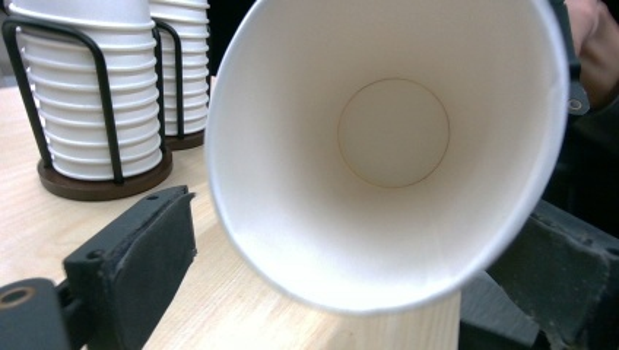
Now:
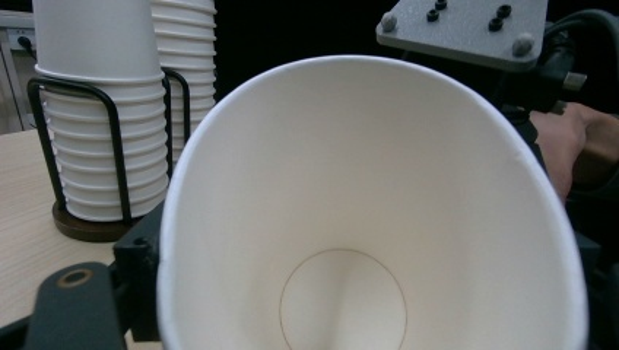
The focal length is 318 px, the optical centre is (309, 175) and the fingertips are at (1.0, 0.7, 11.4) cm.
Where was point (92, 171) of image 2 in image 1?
[79, 125]
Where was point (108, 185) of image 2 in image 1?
[97, 142]
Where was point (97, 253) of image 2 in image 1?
[87, 212]
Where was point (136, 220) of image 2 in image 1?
[128, 180]
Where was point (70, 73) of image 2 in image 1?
[51, 14]
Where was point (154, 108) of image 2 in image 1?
[144, 60]
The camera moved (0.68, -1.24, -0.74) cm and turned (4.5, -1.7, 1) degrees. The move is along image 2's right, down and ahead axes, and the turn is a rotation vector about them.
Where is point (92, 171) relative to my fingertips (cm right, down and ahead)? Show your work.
In image 1: (79, 125)
Lens distortion: small
With the camera's turn undone = (79, 125) rotated by (-4.5, 1.7, -1) degrees = (94, 155)
Disparity in y = 155 - 171 = -16 px
Pixels from centre = 155 - 175 = -20 px
Depth = (focal length × move down - pixels from centre × move ahead) / disparity = (318 × (-1.24) - (-20) × (-0.74)) / (-16) = (-394.32 - 14.8) / (-16) = -409.12 / (-16) = 25.6 cm
Right of the camera = (x - centre x) × depth / focal length = (92 - 309) × 25.6 / 318 = -17.5 cm
Down from the camera = (y - centre y) × depth / focal length = (171 - 175) × 25.6 / 318 = -0.3 cm
Offset = (right, down, depth) - fingertips = (-17.5, -0.3, 25.6) - (1.0, 0.7, 11.4) = (-18.5, -1.0, 14.2) cm
Would closing now pinch that exact spot? no
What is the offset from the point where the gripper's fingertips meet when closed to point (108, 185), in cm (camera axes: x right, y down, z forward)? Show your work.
In image 1: (97, 142)
Lens distortion: small, but the shift is too small to rely on once the turn is undone
Depth ≈ 25.6 cm
Right of the camera ≈ -16.3 cm
Down from the camera ≈ 0.9 cm
Offset = (right, down, depth) - fingertips = (-16.3, 0.9, 25.6) - (1.0, 0.7, 11.4) = (-17.3, 0.2, 14.2) cm
Would closing now pinch that exact spot? no
